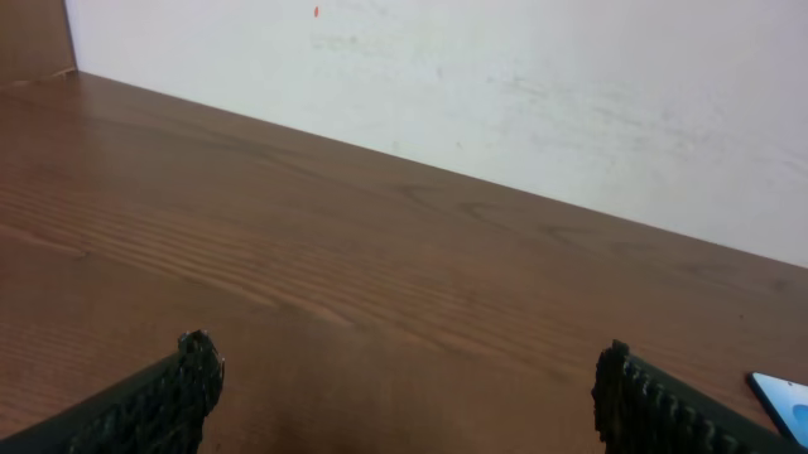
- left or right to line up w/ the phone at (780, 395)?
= right
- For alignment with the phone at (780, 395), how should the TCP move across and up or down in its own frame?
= 330 mm to the right, 218 mm down
